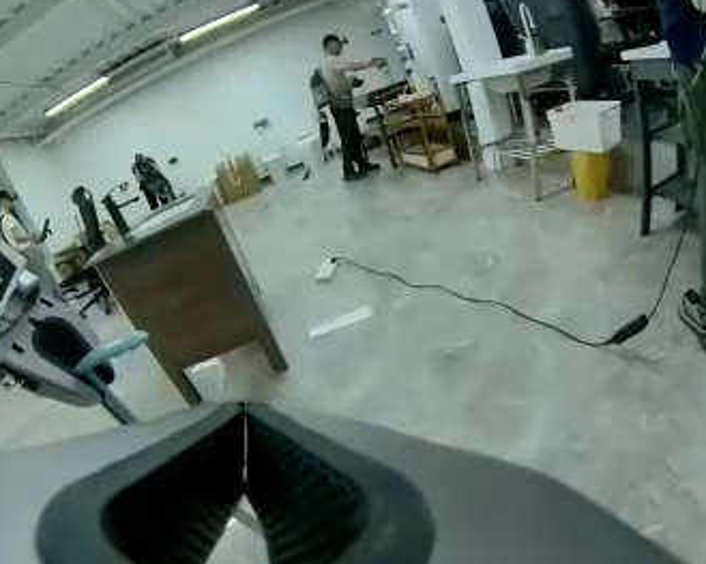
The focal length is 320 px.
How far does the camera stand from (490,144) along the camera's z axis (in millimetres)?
2294

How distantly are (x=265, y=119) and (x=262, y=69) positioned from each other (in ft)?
2.441

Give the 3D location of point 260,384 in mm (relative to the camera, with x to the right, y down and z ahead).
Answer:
(-356, 427, 1270)

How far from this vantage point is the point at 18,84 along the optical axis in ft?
6.479

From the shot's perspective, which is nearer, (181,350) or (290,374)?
(181,350)

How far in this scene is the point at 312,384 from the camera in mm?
1219

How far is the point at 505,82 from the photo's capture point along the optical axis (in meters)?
1.764

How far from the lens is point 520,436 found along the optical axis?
2.838 ft

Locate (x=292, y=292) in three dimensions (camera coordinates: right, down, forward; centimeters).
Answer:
(-33.5, 6.5, 183.7)

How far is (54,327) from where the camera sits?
0.755ft

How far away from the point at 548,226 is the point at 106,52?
4.668 meters

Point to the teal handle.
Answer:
(112, 348)

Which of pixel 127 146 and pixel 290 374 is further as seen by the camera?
pixel 127 146

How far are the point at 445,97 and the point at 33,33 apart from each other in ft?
13.382

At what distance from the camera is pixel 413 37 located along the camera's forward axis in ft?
14.820

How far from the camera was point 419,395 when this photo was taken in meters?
1.077

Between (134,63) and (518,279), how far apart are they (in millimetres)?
4944

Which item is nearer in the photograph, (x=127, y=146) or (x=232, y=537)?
(x=232, y=537)
